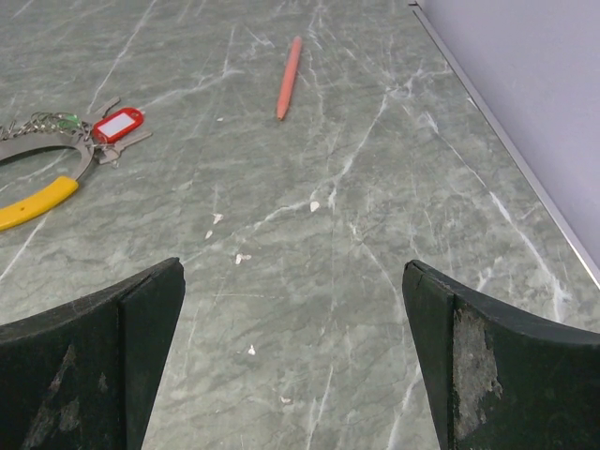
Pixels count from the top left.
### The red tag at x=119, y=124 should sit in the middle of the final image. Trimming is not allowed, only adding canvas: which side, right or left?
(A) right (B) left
(B)

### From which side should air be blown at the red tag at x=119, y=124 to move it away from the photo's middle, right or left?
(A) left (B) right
(B)

